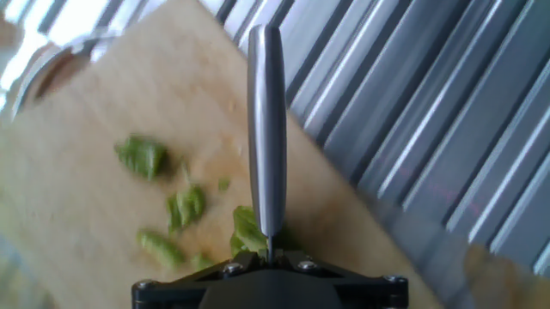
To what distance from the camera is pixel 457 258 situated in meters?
0.314

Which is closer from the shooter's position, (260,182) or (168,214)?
(260,182)

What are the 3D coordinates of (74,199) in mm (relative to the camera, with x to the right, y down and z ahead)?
(-150, 36, 288)

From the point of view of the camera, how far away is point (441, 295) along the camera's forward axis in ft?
1.031

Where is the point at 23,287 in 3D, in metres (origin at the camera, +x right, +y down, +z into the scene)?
(-0.199, 0.107, 0.304)

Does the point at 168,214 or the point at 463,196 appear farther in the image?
the point at 463,196

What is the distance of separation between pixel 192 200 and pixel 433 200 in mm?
190

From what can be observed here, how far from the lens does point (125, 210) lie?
288mm

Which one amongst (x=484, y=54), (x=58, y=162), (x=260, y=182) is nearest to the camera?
(x=260, y=182)

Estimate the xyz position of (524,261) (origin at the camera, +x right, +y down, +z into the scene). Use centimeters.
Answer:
(20.1, 9.0, 31.6)

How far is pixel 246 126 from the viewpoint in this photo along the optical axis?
0.948 feet

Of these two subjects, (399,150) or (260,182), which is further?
(399,150)

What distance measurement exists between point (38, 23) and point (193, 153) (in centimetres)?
15.8

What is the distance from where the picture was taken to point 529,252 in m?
0.316

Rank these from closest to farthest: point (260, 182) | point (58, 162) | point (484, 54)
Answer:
point (260, 182), point (58, 162), point (484, 54)

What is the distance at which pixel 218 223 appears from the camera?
0.290 metres

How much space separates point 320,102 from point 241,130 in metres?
0.068

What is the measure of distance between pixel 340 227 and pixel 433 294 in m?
0.099

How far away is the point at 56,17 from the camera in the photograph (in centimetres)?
30.0

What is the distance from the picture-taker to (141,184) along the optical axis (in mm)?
288

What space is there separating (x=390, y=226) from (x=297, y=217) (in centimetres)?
7.9

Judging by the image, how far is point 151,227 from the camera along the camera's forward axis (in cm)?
28.9

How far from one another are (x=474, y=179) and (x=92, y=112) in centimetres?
30.0
